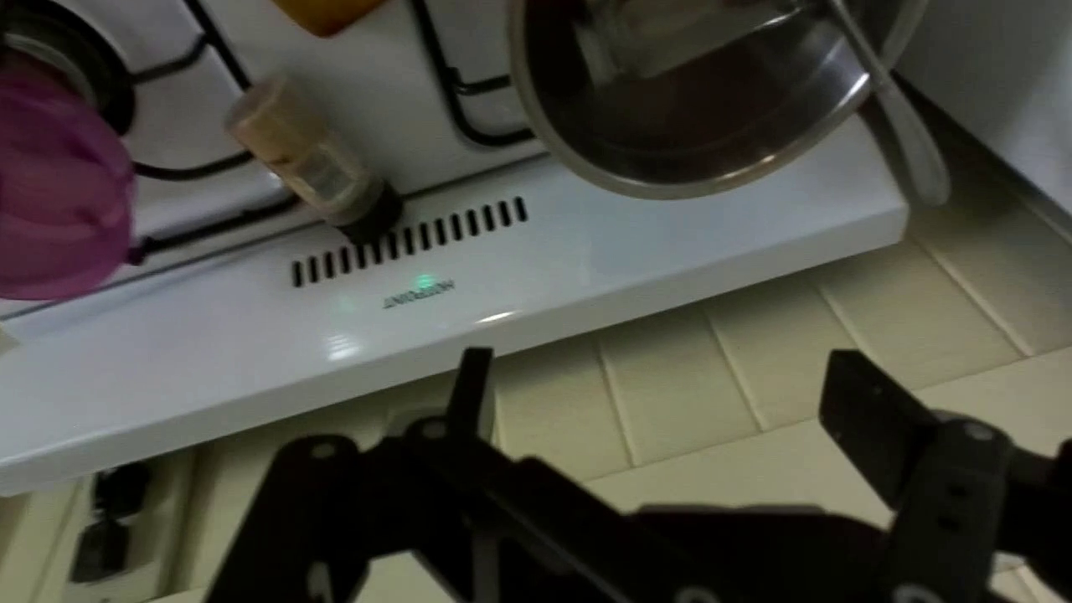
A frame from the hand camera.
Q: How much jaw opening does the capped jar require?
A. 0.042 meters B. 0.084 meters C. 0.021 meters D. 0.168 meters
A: A.
